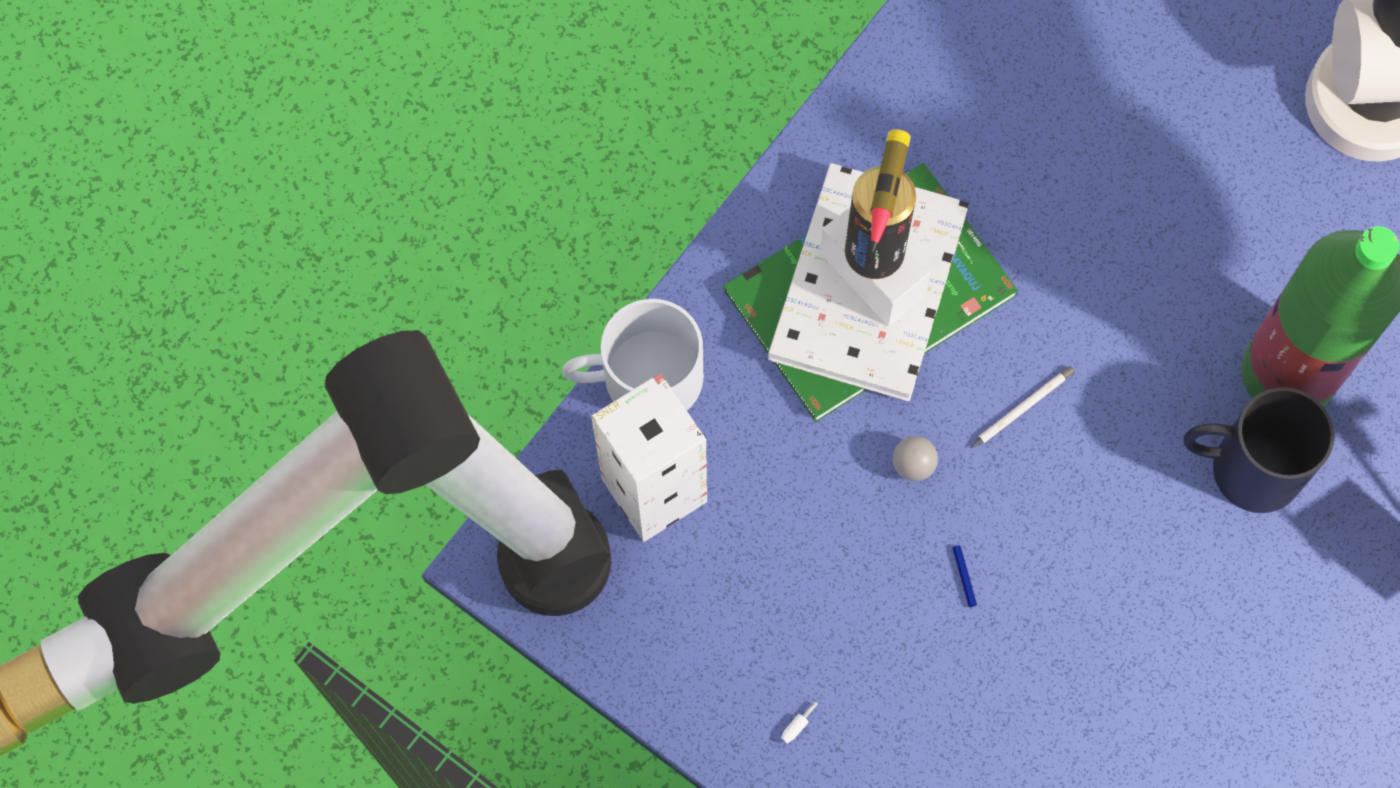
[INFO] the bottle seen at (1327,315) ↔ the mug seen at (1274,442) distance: 0.24 m
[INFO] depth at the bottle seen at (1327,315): 1.93 m
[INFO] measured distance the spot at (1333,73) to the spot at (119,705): 1.64 m
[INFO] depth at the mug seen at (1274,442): 2.14 m
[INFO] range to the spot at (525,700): 2.95 m
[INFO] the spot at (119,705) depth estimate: 2.95 m
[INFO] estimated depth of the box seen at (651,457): 1.95 m
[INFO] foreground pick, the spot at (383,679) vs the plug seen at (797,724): the plug seen at (797,724)
